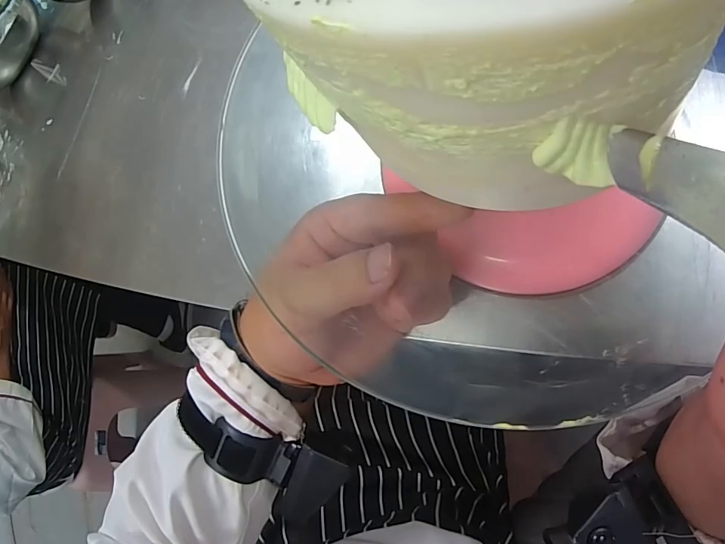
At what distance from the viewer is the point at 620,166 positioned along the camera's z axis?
0.331 ft

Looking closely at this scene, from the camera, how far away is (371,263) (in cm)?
18.2

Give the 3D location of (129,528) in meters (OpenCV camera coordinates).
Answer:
(-0.165, 0.167, 0.247)

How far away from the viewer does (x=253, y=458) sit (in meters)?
0.25

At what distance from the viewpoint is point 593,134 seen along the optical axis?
0.10 m

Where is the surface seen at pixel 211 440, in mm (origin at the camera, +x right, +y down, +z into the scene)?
(-94, 99, 255)

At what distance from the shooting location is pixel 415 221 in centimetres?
18.5

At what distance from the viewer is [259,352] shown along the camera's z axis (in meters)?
0.25

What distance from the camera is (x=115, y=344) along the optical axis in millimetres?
1476

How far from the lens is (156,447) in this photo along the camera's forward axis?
0.873 ft

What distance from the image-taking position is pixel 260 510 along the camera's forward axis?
0.28 m
